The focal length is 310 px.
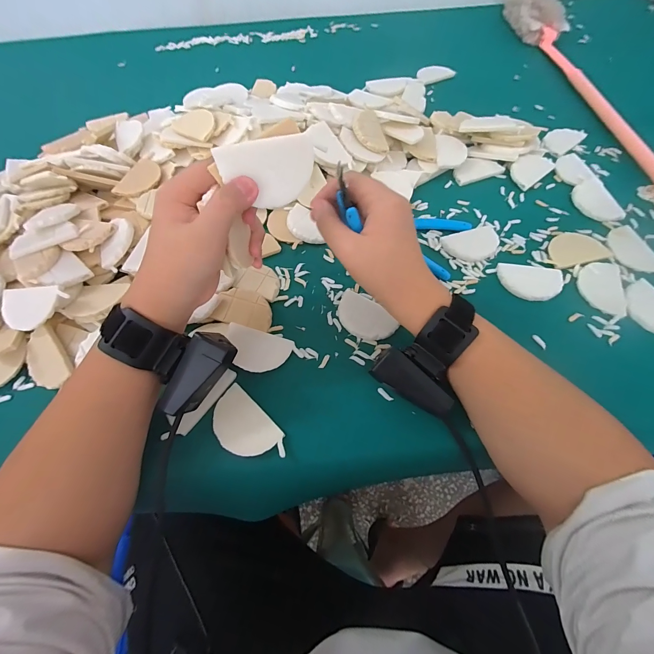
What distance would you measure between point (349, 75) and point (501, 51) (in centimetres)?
30.1

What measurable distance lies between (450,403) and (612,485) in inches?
4.36

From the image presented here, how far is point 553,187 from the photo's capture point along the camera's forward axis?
0.416 metres

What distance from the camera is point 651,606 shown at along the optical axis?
0.163m

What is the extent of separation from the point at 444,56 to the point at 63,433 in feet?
2.763

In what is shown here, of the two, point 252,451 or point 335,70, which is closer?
point 252,451

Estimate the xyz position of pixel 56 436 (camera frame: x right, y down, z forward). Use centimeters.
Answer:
(-18.8, 7.6, 21.2)

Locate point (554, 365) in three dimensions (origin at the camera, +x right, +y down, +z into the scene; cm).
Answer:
(22.4, 3.8, 30.1)

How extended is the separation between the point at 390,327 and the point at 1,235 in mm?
446

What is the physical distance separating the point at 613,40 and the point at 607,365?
0.718 meters

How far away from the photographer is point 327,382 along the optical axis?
0.977 feet

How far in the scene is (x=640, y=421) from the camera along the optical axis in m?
0.291

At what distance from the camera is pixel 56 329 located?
0.319 metres

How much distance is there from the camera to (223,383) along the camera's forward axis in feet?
0.972

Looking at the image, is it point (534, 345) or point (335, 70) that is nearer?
point (534, 345)

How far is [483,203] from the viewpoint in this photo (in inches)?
15.99

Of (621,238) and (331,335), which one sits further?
(621,238)

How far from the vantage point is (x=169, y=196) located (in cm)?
21.5

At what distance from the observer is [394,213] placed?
0.783ft

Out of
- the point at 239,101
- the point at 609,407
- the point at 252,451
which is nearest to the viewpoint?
the point at 252,451

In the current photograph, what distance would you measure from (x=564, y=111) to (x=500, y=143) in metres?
0.181

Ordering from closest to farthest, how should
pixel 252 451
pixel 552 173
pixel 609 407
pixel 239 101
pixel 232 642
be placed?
1. pixel 252 451
2. pixel 609 407
3. pixel 232 642
4. pixel 552 173
5. pixel 239 101

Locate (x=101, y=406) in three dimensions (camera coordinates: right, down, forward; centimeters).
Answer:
(-16.4, 5.8, 22.2)
